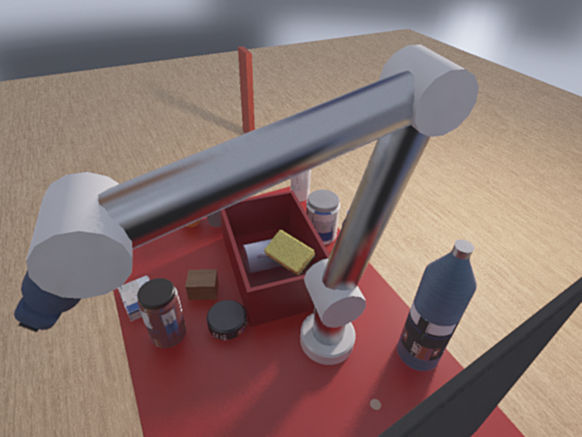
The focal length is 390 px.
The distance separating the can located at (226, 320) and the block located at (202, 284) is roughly one hundred eight millimetres.
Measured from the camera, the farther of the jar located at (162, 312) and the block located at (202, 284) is the block.
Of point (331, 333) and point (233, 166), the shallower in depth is point (233, 166).
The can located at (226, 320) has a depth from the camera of eight hundred twenty-eight millimetres.
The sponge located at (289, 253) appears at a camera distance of eight hundred sixty-three millimetres.
